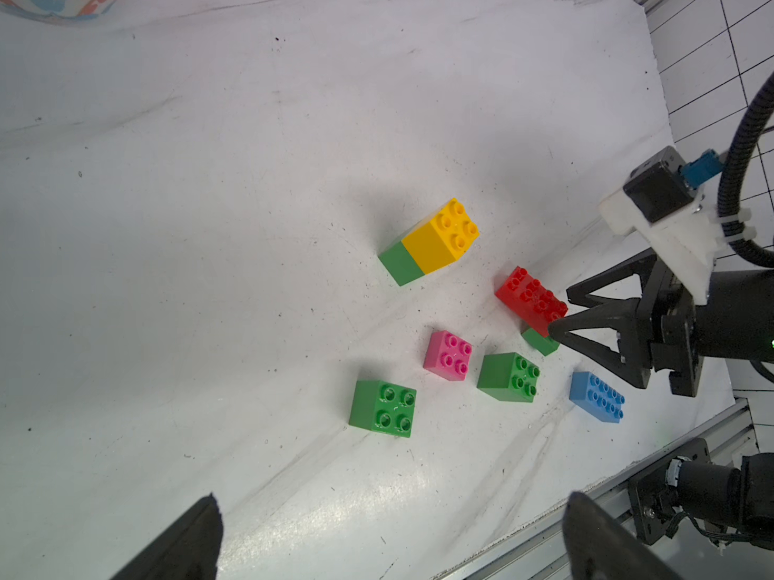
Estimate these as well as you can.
how wide the yellow cube seen at <446, 233> is?

33 millimetres.

Give me a length estimate for the yellow cube seen at <446, 233>.

47 millimetres.

The green cube seen at <383, 402> — real length?

44 millimetres.

i wonder if the pink cube seen at <450, 351> is wider than 25 millimetres
True or false?

True.

How far does the camera sit from the yellow cube seen at <446, 233>?

239 millimetres.

At what distance from the camera does the green cube seen at <383, 402> appear?

239 millimetres.

